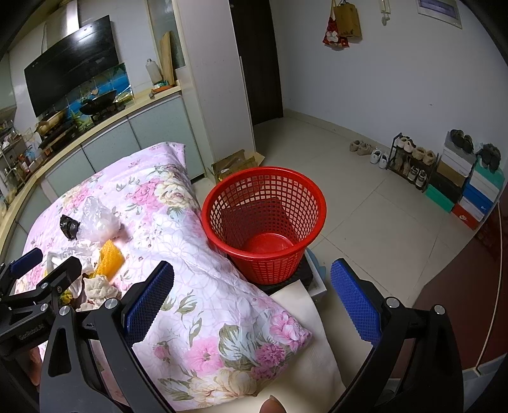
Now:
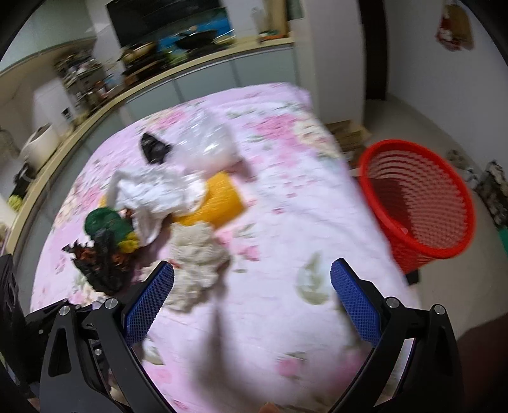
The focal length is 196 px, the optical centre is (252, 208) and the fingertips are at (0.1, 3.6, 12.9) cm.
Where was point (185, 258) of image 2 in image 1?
[93, 297]
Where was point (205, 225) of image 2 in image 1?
[100, 276]
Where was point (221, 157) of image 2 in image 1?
[107, 230]
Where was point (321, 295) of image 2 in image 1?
[170, 304]
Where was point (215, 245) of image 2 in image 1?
[107, 286]
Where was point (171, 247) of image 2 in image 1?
[85, 292]
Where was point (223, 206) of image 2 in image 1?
[110, 263]
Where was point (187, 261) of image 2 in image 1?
[94, 298]
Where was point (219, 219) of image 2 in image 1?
[111, 271]
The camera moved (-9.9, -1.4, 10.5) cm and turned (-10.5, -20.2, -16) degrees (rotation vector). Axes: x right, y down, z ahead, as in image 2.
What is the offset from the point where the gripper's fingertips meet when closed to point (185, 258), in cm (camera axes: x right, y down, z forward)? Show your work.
In image 1: (93, 297)
Lens distortion: too large to triangulate
Estimated depth ≈ 13.9 cm
Right of the camera ≈ -5.0 cm
Down from the camera ≈ 3.8 cm
Offset = (right, down, depth) - fingertips = (-5.0, 3.8, 13.9) - (0.1, 3.6, 12.9) = (-5.1, 0.2, 1.0) cm
Would closing now pinch that exact spot? no
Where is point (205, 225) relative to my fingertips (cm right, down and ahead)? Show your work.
In image 1: (100, 276)
Lens distortion: too large to triangulate
Estimated depth ≈ 15.7 cm
Right of the camera = (x - centre x) × depth / focal length = (205 - 252) × 15.7 / 196 = -3.8 cm
Down from the camera = (y - centre y) × depth / focal length = (225 - 208) × 15.7 / 196 = 1.4 cm
Offset = (right, down, depth) - fingertips = (-3.8, 1.4, 15.7) - (0.1, 3.6, 12.9) = (-3.9, -2.2, 2.8) cm
Would closing now pinch that exact spot? no
